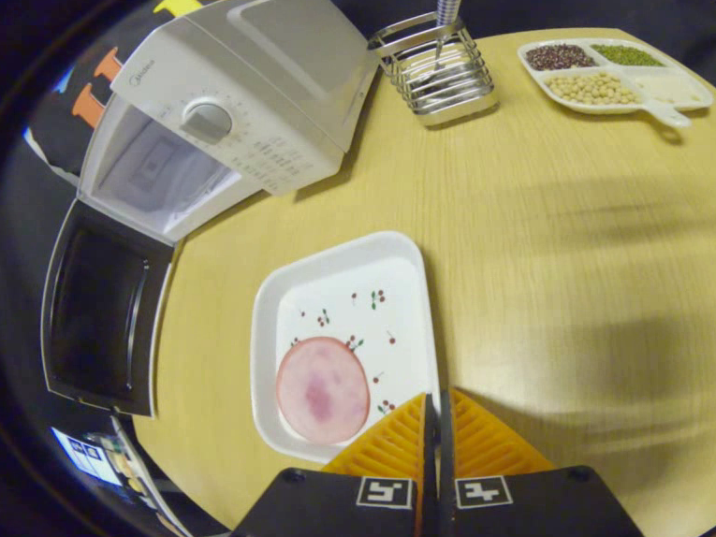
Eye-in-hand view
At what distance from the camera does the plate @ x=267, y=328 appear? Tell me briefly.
The plate @ x=267, y=328 is at a depth of 21.7 centimetres.
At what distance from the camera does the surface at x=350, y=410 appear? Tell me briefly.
The surface at x=350, y=410 is at a depth of 15.8 centimetres.
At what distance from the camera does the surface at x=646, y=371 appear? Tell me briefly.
The surface at x=646, y=371 is at a depth of 7.8 centimetres.
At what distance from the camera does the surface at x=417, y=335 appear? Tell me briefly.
The surface at x=417, y=335 is at a depth of 15.6 centimetres.
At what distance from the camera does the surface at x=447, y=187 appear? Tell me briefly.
The surface at x=447, y=187 is at a depth of 18.4 centimetres.
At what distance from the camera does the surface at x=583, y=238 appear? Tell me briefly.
The surface at x=583, y=238 is at a depth of 12.0 centimetres.
